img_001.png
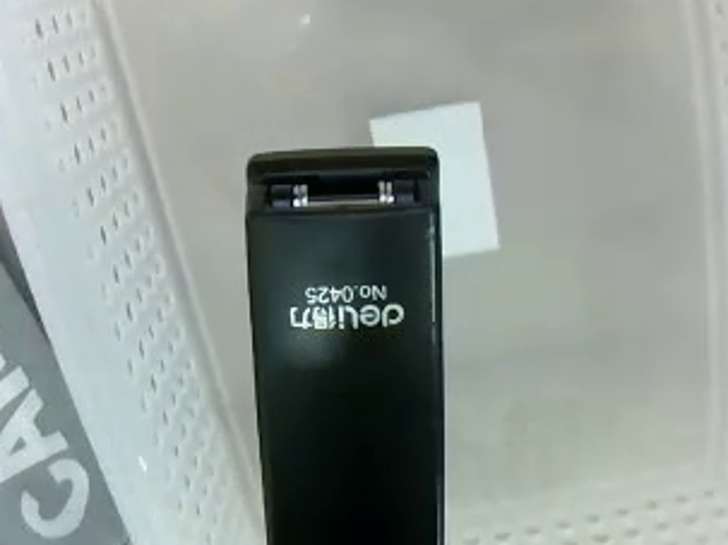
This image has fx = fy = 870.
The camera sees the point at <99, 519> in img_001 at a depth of 291 mm.
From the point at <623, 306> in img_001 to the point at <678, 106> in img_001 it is 72 mm.
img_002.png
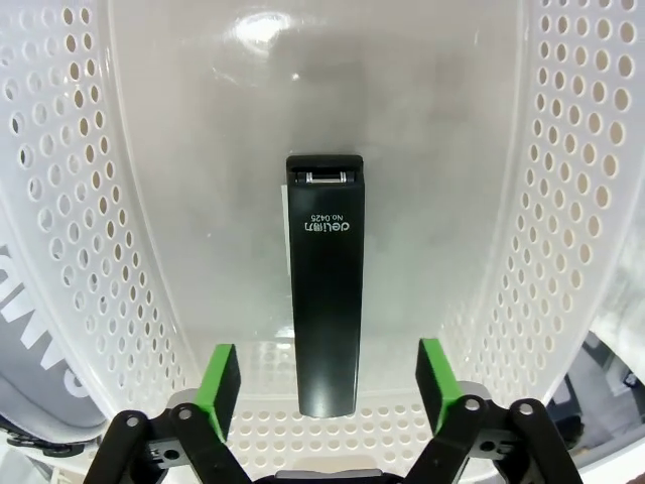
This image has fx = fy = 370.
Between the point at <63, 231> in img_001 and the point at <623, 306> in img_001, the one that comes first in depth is the point at <63, 231> in img_001.
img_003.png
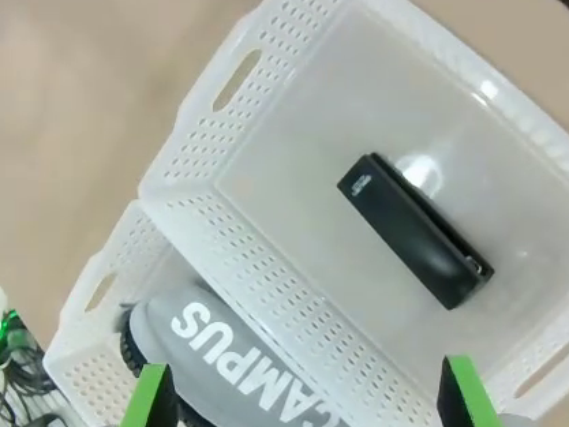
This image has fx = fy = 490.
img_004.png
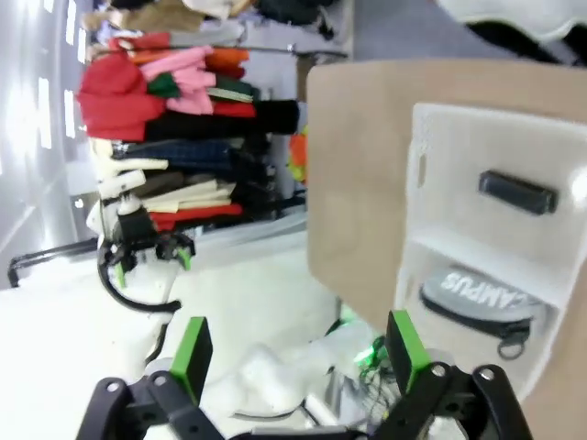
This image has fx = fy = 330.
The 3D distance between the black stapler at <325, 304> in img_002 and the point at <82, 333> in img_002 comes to 101 mm.
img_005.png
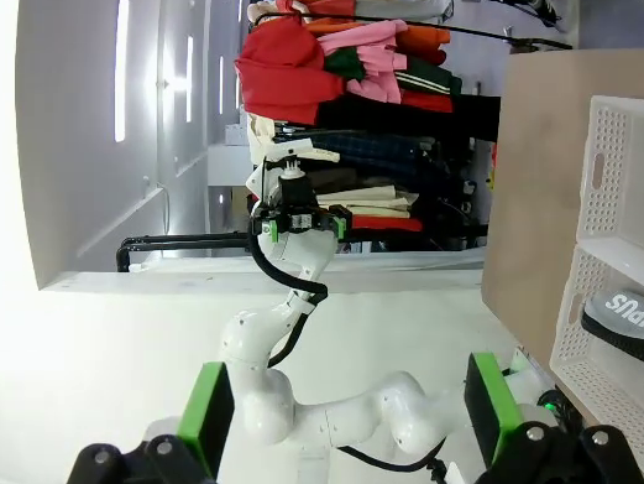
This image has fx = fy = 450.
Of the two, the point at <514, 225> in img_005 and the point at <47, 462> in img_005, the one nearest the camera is the point at <514, 225> in img_005.
